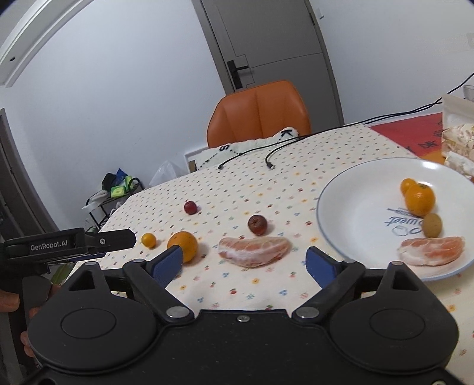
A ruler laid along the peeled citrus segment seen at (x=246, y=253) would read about 8.1 cm.
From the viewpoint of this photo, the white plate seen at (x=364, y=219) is 23.2 cm away.
